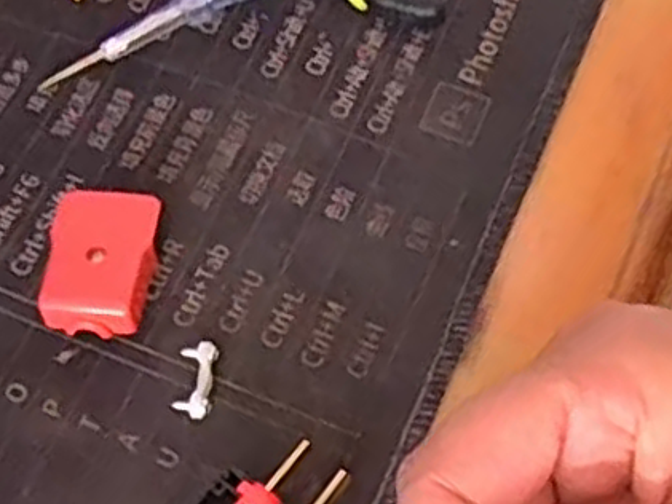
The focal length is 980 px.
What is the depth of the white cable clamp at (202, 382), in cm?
26.4
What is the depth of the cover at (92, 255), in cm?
27.4
